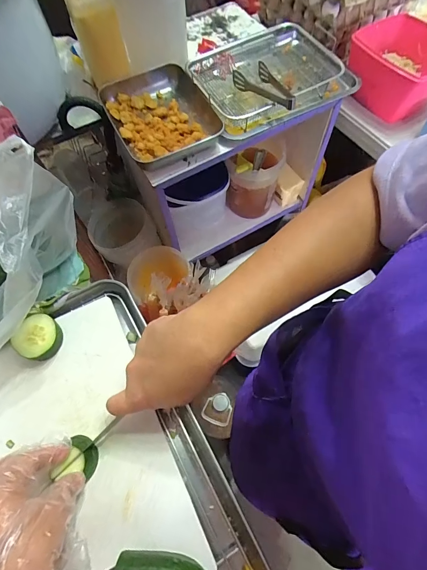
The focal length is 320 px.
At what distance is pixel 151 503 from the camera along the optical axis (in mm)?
288

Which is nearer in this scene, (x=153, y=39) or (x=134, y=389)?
(x=134, y=389)

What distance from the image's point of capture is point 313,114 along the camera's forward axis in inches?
28.20

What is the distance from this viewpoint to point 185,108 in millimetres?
703

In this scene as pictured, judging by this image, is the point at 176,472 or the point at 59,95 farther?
the point at 59,95

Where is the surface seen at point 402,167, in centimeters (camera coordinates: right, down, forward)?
(14.7, -9.1, 25.1)

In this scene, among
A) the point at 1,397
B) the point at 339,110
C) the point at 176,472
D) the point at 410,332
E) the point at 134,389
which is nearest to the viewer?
the point at 410,332

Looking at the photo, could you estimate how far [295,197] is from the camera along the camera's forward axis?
1.02 m

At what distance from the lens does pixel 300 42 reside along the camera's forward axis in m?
0.78

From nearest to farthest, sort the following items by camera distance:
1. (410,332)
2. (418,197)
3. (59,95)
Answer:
(410,332), (418,197), (59,95)

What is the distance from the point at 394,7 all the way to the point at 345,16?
0.14 m

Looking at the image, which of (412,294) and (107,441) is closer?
(412,294)

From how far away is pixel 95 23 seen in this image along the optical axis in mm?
590

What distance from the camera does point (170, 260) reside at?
899 millimetres

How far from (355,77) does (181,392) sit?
778 millimetres

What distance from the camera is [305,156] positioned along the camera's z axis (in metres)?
0.90

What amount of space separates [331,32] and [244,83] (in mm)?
269

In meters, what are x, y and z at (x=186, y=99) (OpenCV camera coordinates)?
(-0.059, -0.406, 0.707)

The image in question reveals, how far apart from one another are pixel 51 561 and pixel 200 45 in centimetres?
92.7

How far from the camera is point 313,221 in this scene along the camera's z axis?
27.7 centimetres

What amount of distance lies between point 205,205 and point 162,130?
9.92 inches

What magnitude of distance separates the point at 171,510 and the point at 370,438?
19.5 centimetres

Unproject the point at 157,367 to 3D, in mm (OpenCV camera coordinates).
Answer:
(-44, 65, 254)
